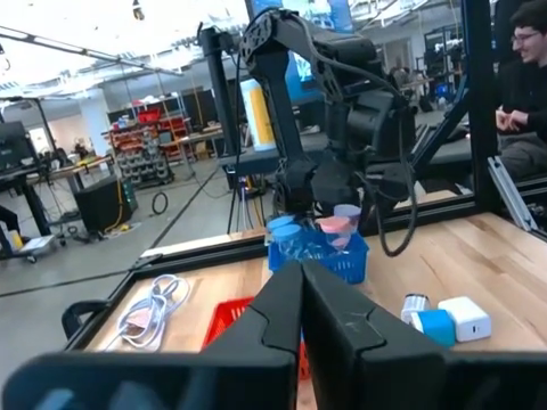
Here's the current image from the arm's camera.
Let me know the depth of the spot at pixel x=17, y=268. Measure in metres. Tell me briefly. Somewhere near 3.72 m.
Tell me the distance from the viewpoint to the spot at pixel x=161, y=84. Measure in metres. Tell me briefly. Roughly 4.70 m.
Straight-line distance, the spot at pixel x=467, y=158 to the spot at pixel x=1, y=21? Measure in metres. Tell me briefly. Around 4.55 m.
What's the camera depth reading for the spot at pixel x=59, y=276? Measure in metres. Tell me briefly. 3.25 m from the camera.
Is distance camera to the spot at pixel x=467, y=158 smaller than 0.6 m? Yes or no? no
